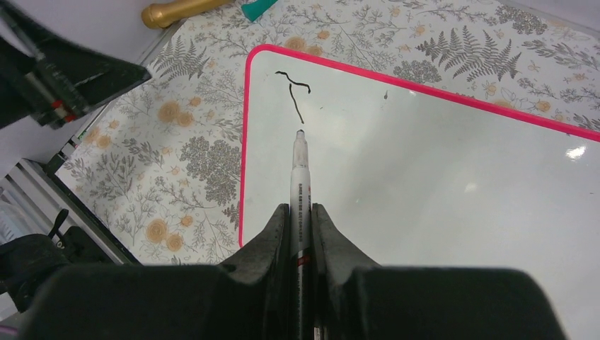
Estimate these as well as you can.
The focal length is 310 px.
The camera's distance to the marker at <300, 178> comes out to 15.0 centimetres.
The vector from the point at <434, 42> to the marker at <300, 178> has a length of 47.6 centimetres.
In terms of distance to the camera, between the point at <555, 114> and the board at <424, 184> the larger belongs to the point at <555, 114>.
The point at <543, 100> lies at roughly 44.8 centimetres from the camera.
